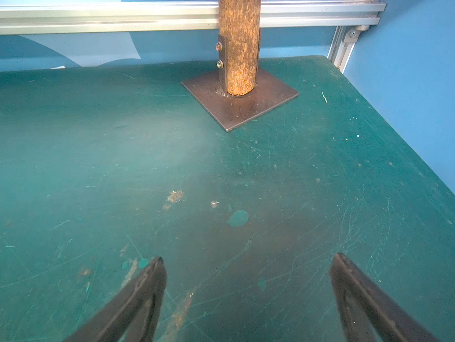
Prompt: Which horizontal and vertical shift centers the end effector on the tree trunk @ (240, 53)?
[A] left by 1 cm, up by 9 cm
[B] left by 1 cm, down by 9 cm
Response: A

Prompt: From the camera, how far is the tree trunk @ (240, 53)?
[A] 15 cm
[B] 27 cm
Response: B

